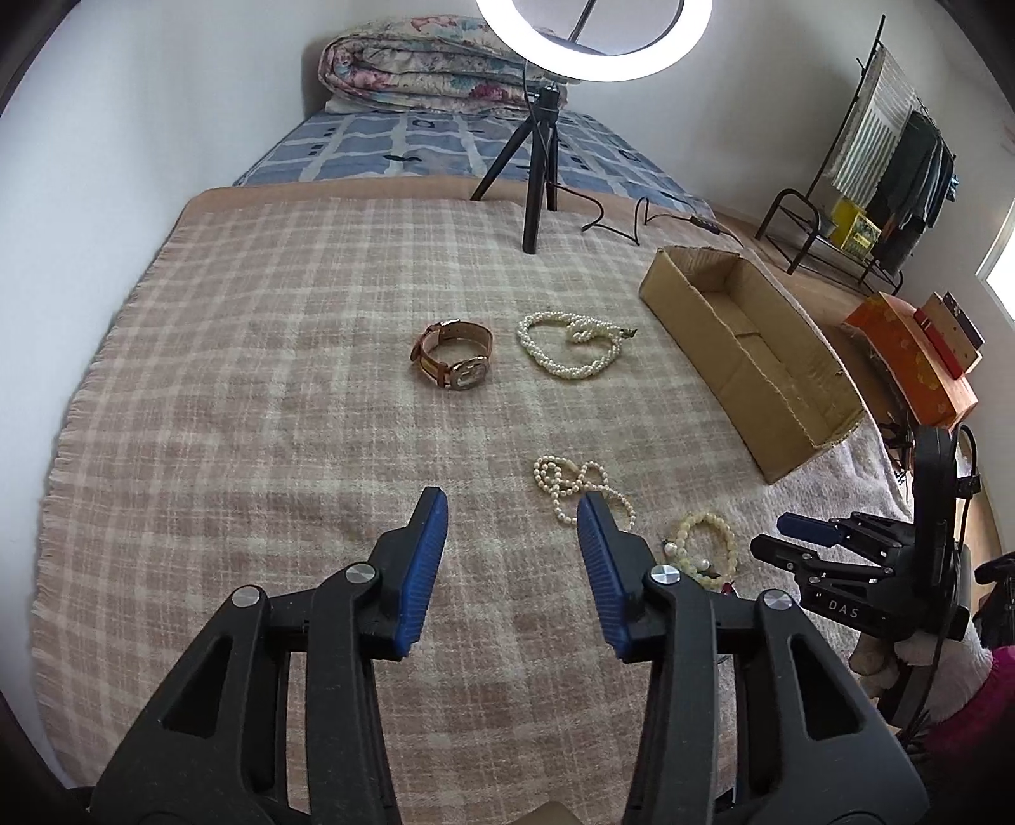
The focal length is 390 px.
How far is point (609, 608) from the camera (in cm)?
7.4
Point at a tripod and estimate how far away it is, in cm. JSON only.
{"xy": [540, 124], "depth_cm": 36.6}
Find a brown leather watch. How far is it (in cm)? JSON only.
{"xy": [467, 374], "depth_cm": 28.2}
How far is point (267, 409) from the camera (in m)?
0.24
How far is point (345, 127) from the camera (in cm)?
72.2
